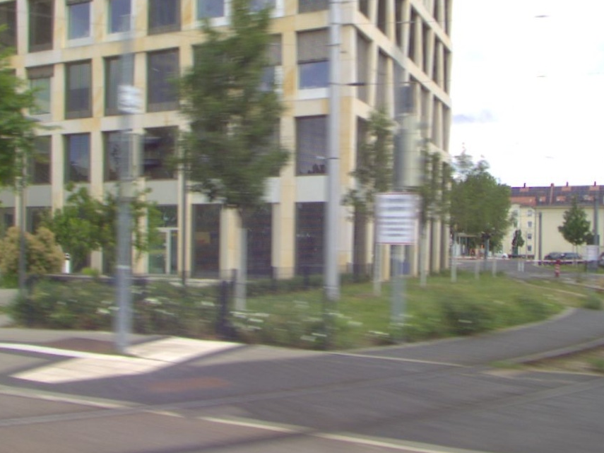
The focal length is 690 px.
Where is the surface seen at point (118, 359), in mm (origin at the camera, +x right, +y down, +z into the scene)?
(-2228, 1551, 8295)

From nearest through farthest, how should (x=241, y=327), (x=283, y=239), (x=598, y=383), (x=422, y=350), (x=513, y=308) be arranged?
1. (x=598, y=383)
2. (x=422, y=350)
3. (x=241, y=327)
4. (x=513, y=308)
5. (x=283, y=239)

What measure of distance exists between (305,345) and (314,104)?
73.0 ft

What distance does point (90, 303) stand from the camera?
11.7m

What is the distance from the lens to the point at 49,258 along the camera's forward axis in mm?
24014

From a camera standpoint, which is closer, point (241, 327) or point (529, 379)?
point (529, 379)

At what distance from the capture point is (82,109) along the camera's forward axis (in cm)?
3693

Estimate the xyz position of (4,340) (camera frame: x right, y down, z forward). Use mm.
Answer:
(-4043, 1491, 9255)

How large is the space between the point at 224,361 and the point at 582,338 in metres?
6.92

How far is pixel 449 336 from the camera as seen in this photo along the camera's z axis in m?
11.7

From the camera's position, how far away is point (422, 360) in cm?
923

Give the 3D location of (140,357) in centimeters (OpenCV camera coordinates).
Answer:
(-201, 156, 853)

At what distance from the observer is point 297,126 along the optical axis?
31.7 m

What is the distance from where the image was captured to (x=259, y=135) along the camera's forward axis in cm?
1254

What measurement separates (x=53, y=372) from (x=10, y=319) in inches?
226

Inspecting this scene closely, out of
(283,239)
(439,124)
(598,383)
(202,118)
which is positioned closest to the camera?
(598,383)

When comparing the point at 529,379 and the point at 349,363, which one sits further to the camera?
the point at 349,363

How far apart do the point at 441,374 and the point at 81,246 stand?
94.3ft

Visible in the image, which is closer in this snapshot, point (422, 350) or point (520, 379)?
point (520, 379)

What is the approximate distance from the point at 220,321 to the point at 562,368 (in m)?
4.90

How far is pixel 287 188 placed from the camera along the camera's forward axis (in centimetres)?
3150

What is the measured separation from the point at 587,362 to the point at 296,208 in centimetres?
2229

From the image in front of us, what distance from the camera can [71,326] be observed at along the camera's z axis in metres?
11.0
